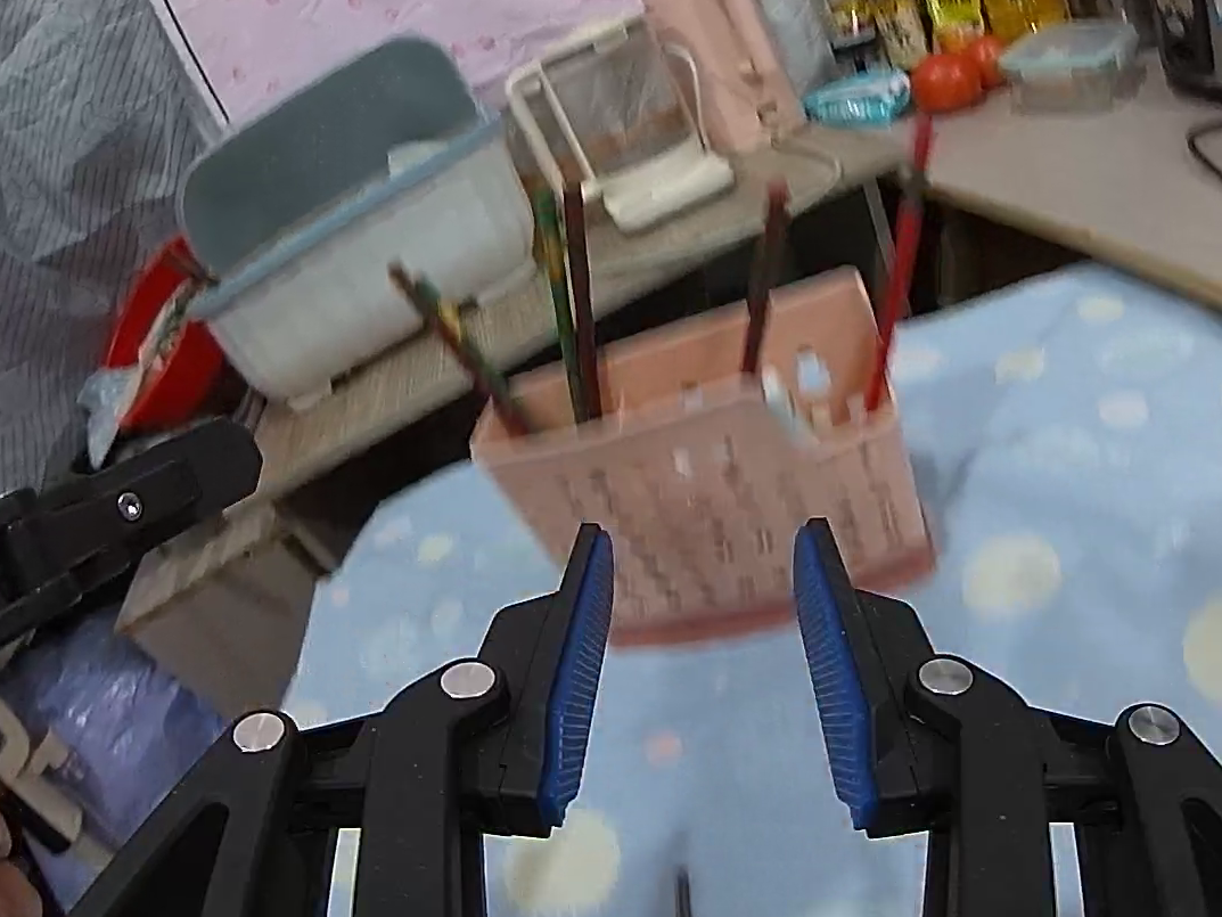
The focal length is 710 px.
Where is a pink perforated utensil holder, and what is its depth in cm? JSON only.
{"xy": [705, 482], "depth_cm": 29.8}
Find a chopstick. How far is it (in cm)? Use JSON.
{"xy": [920, 128], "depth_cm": 27.6}
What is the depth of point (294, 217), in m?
0.821
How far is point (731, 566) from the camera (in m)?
0.327
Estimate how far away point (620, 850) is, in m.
0.263
